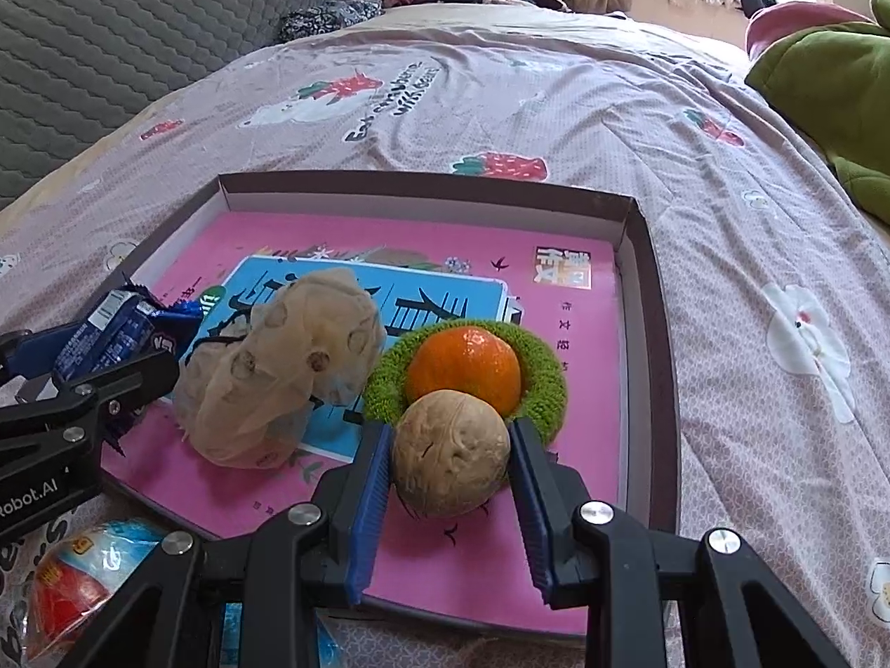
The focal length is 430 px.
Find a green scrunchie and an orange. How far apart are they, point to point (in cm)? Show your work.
Green scrunchie: pixel (544, 382), depth ≈ 14.8 cm
Orange: pixel (469, 360), depth ≈ 14.2 cm
Difference in the image plane ≈ 2.8 cm
Depth difference = 14.8 - 14.2 = 0.6 cm
Total distance = √(difference in the image plane² + depth difference²) = √(2.8² + 0.6²) = 2.9 cm
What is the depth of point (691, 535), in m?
0.13
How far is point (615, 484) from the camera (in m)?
0.14
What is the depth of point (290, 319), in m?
0.12
